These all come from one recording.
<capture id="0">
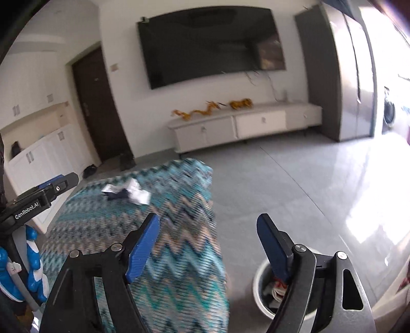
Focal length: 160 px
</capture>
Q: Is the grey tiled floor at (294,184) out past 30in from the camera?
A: yes
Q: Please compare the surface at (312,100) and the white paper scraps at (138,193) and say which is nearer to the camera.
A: white paper scraps at (138,193)
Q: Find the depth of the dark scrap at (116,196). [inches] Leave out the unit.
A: 17.4
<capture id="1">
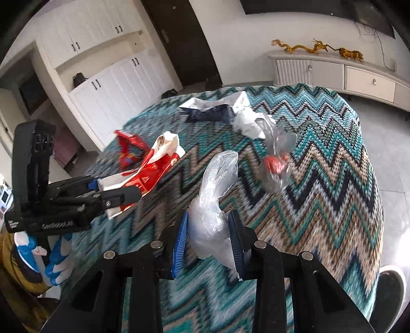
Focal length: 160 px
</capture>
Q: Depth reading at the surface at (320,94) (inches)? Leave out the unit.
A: 9.4
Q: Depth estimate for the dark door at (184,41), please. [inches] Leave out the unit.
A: 67.9
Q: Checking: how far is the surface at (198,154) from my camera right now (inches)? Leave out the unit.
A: 9.2
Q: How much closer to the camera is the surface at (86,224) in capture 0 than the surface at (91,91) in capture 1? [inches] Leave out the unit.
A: 35.4
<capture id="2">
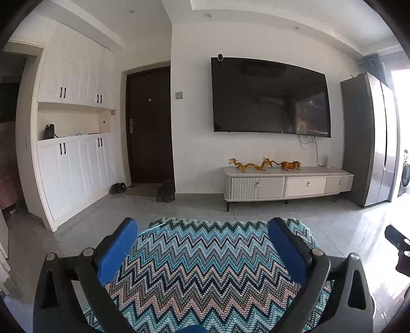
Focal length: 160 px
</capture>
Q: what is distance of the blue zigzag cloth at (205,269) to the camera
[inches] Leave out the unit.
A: 14.1
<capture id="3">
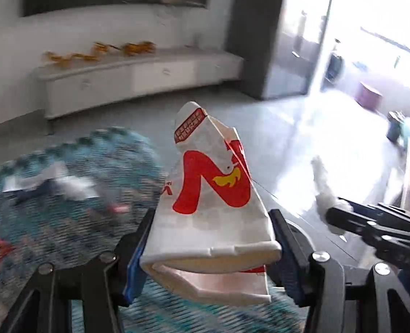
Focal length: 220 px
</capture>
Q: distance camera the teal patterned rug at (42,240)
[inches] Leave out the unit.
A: 11.0
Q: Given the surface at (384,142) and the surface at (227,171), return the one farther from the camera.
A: surface at (384,142)
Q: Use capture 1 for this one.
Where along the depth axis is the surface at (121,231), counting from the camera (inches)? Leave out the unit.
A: 7.2
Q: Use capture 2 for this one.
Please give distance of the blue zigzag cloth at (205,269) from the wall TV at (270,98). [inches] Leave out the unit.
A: 69.9
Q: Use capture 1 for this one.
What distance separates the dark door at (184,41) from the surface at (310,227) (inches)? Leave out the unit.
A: 103.7
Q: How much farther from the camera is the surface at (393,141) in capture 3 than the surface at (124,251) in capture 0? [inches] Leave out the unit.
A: 74.2
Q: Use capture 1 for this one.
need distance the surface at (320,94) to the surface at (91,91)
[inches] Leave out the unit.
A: 80.6
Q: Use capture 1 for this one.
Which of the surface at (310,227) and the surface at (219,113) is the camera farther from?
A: surface at (219,113)
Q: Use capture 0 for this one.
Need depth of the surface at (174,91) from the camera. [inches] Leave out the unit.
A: 59.7
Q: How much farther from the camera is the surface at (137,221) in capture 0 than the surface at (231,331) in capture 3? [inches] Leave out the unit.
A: 4.9
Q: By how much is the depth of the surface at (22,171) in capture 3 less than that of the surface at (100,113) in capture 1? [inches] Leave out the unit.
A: 42.5
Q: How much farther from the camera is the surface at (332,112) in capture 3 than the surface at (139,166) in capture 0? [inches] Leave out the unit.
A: 19.4
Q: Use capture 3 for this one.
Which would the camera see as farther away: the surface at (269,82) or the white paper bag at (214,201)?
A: surface at (269,82)
